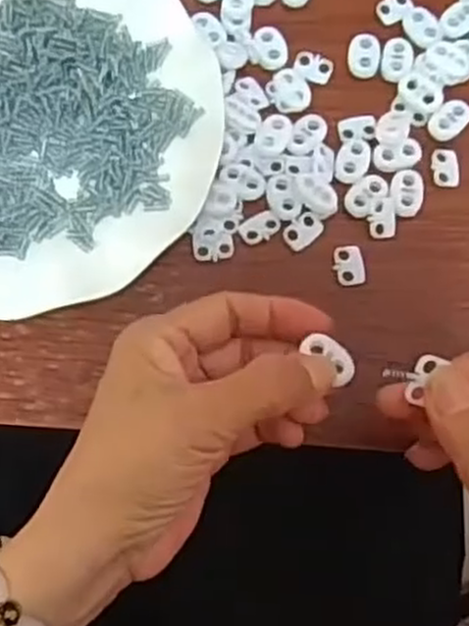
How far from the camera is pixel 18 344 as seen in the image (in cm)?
34.8

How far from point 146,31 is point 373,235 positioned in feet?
0.477

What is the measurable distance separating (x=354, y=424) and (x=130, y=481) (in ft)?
0.527

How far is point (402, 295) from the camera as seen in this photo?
361 millimetres

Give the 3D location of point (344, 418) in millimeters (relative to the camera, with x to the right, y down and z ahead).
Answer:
(54, 52, 384)

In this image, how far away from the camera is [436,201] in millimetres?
374

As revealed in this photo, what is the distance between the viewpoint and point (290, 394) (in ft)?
0.909

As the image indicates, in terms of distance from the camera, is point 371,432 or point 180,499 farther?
point 371,432

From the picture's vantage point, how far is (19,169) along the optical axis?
0.360m

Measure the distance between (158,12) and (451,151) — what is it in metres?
0.154

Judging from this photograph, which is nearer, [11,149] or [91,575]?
[91,575]

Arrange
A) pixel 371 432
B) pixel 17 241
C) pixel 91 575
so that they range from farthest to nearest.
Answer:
pixel 371 432, pixel 17 241, pixel 91 575

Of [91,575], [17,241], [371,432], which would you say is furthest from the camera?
[371,432]

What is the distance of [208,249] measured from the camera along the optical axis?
14.21 inches

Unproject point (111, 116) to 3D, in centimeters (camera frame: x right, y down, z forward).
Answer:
(-5.8, -9.2, 36.4)

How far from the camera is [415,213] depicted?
0.369m

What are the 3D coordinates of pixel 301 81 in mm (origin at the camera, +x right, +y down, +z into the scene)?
(32, -112, 383)

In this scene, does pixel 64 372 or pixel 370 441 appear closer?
pixel 64 372

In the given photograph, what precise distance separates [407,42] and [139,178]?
14.9cm

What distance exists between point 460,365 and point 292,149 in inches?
5.62

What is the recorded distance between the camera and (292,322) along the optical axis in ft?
1.029

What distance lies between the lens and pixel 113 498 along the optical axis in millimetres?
253

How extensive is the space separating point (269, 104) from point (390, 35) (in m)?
0.072
